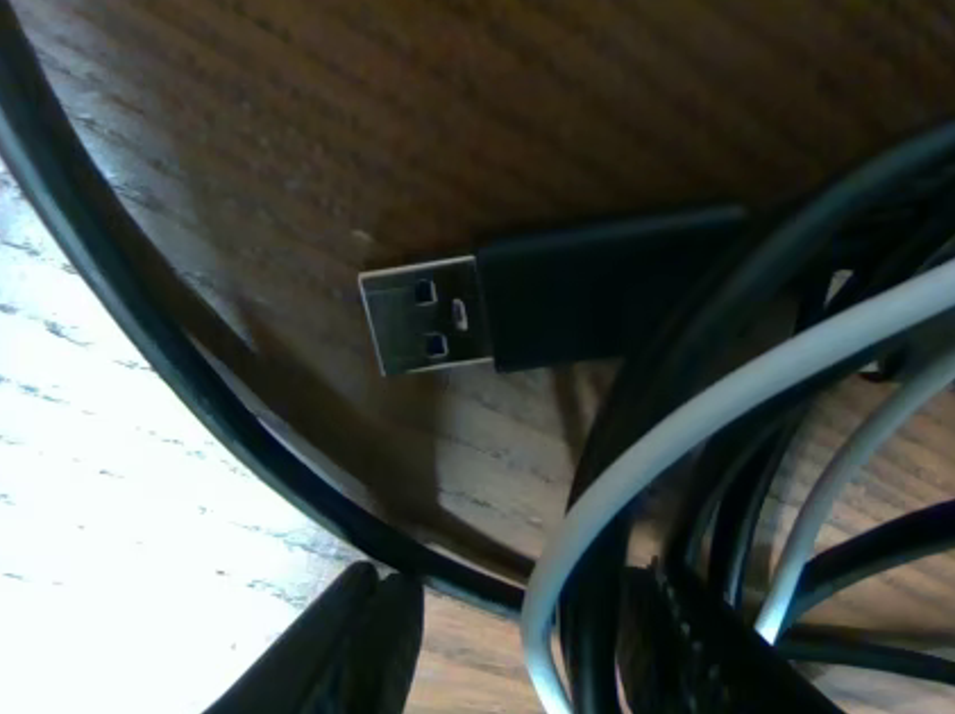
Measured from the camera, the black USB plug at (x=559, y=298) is 8.1 cm away.
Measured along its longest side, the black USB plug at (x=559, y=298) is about 3.7 cm.
